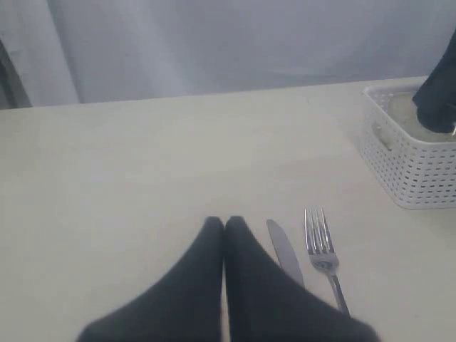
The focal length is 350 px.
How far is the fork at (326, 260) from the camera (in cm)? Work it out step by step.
Real size ≈ 2.6 cm
Endpoints: (312, 265), (337, 258)
Size in pixels = √((337 - 312)² + (265 - 258)²) = 26 px
Depth = focal length · real size / size in pixels = 350 · 2.6 / 26 = 35.0 cm
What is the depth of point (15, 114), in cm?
63.5
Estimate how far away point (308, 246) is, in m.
0.35
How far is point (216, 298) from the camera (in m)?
0.07
